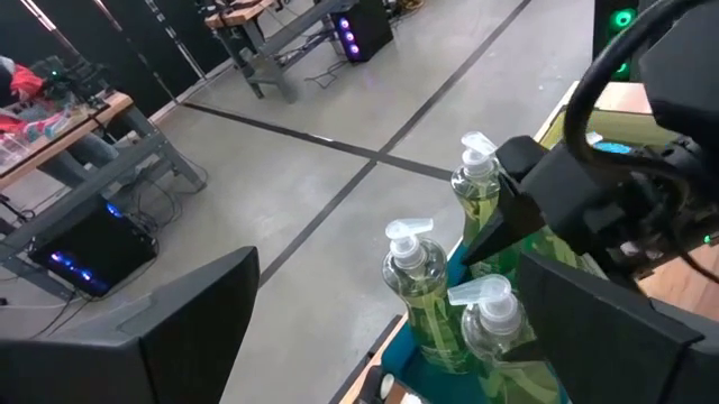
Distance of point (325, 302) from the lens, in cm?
About 170.3cm from the camera.
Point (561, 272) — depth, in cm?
About 8.9cm.
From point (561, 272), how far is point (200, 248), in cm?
253.8cm
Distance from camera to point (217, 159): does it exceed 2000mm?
Yes.
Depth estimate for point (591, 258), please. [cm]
The camera is 22.0cm from point (591, 258).
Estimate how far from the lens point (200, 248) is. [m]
The depth is 2.361m.
